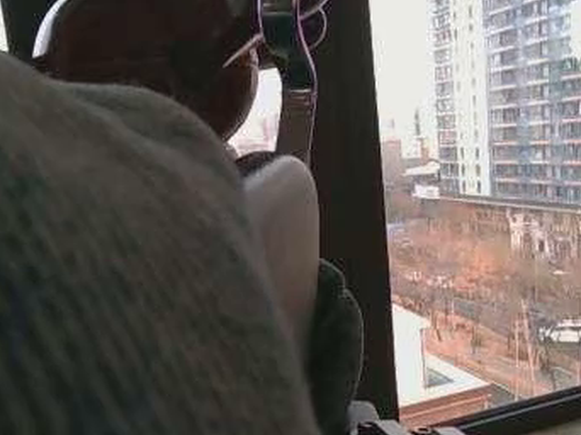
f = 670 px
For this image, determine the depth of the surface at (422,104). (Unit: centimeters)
133 centimeters or so.

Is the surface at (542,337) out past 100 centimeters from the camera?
yes

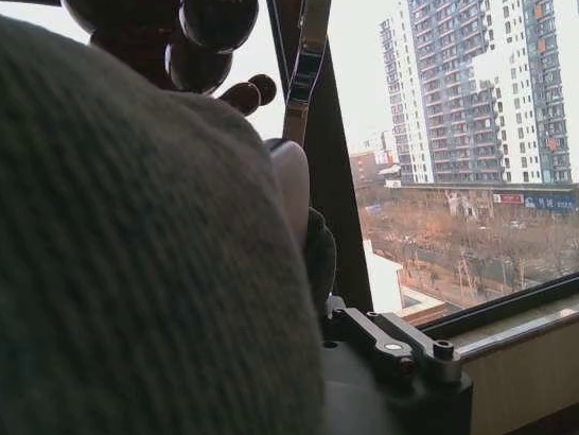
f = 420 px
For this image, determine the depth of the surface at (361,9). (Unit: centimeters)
125 centimeters or so.

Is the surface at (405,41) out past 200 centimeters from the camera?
no

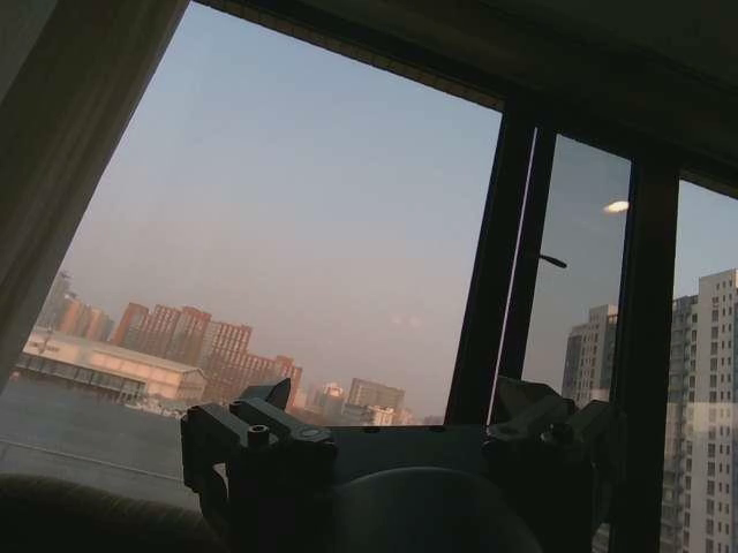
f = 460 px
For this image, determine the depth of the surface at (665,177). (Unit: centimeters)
155 centimeters or so.

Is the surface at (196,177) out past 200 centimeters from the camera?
no

